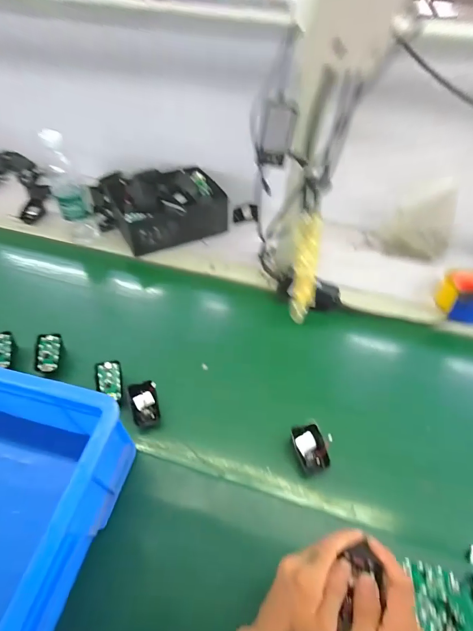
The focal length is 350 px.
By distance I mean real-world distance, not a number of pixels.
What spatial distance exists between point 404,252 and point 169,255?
1.793 ft

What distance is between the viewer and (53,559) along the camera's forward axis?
1.006 feet

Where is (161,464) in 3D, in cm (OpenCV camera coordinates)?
(-10.6, 21.2, 47.7)

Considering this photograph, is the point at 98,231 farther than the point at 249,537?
Yes

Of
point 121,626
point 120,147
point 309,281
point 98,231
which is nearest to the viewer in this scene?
point 309,281

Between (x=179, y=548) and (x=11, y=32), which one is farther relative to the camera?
(x=11, y=32)

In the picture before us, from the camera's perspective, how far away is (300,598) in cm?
29.8

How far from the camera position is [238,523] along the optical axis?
1.541 ft

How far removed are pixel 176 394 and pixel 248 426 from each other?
0.773ft

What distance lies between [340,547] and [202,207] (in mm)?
720

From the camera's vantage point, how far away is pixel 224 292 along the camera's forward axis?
3.498 feet

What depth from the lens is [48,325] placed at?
0.850 metres

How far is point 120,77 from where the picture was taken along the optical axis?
168.7 centimetres

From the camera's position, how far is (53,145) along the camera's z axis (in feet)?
2.289

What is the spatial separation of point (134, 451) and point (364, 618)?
0.335 m

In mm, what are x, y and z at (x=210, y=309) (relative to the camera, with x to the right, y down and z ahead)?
(-80, -12, 1066)

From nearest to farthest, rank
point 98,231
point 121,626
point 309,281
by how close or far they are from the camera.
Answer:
point 309,281, point 121,626, point 98,231

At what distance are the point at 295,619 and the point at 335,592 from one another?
0.045m

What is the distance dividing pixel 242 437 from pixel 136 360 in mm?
388

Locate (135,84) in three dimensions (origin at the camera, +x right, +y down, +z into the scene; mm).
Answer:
(-475, -1065, 1716)

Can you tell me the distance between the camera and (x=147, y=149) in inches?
73.50

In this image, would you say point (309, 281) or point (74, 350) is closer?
point (309, 281)

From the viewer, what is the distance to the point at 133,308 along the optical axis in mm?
978
